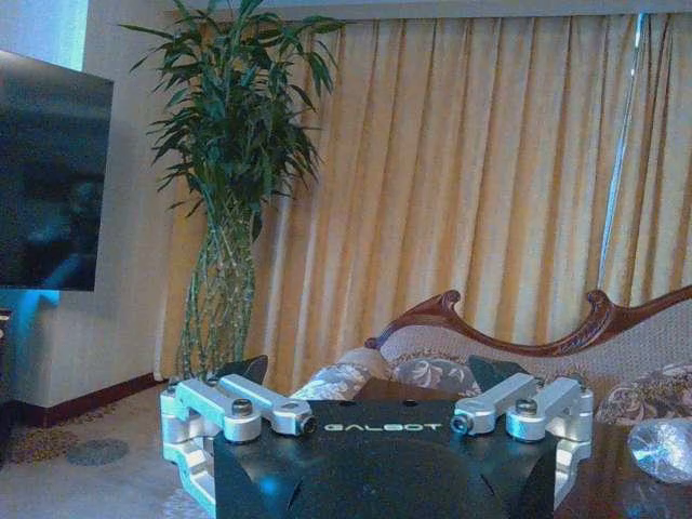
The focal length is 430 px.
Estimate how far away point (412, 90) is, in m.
2.380
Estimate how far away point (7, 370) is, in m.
2.006
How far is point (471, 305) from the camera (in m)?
2.302
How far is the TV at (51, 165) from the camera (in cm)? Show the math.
Physical span ≈ 92.6 cm
Opposite edges: (47, 287), (56, 66)
Span in the image = sqrt((56 - 47)^2 + (287 - 66)^2) = 221 px
Depth = focal length * physical span / span in the image = 430 * 92.6 / 221 = 180.2 cm
